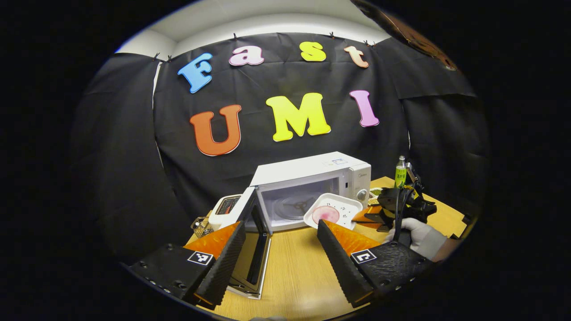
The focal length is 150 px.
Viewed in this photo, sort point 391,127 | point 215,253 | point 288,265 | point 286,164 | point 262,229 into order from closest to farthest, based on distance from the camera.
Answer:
point 215,253 → point 288,265 → point 262,229 → point 286,164 → point 391,127

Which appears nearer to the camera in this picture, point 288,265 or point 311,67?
point 288,265

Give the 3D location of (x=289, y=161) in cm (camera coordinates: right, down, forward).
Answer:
(2.1, -0.9, 62.5)

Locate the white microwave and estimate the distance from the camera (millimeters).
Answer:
(312, 181), 413 millimeters

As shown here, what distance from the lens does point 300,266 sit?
301 millimetres

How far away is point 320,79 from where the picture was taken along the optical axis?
0.718m

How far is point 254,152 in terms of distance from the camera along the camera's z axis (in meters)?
0.742

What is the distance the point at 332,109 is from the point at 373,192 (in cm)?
57.5

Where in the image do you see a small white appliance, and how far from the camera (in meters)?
(223, 210), 0.426 meters

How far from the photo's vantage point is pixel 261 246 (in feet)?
1.199

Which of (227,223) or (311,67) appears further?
(311,67)

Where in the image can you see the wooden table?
(294, 272)

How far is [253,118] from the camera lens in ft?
2.350

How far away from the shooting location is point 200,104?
64.8 centimetres

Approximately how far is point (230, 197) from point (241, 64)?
2.737 feet

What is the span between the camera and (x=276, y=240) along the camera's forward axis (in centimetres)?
44.0

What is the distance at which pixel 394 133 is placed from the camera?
770 mm

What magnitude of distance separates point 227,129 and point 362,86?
35.75 inches

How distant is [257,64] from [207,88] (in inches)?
13.28

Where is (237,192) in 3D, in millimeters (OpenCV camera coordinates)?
(-262, 187, 751)
